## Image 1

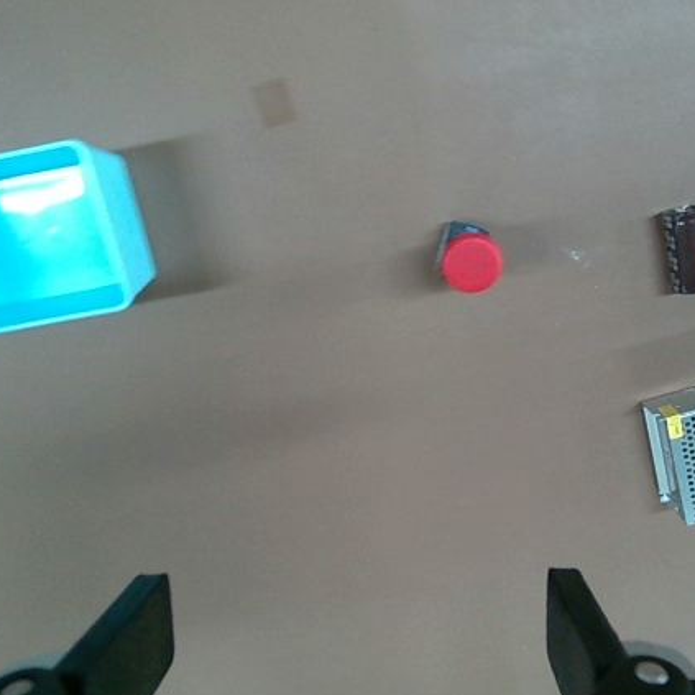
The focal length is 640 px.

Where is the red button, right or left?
right
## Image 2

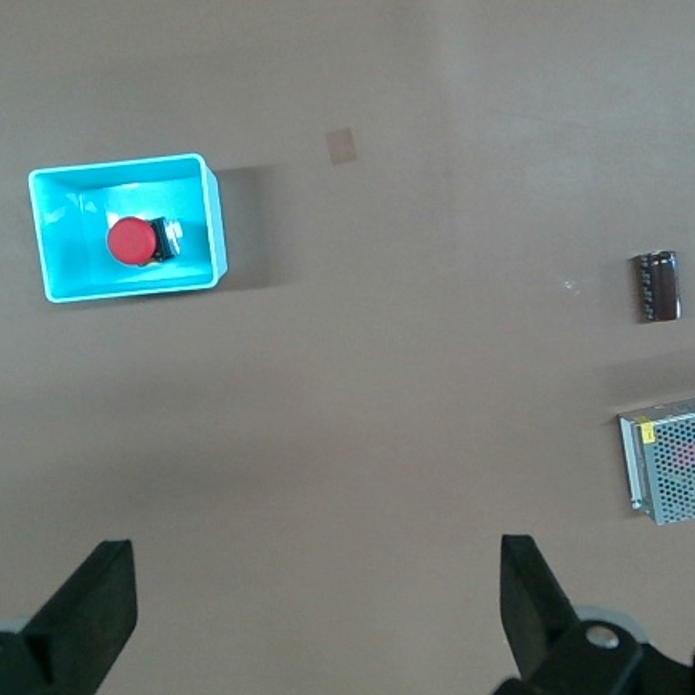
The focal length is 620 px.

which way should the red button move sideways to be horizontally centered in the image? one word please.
right
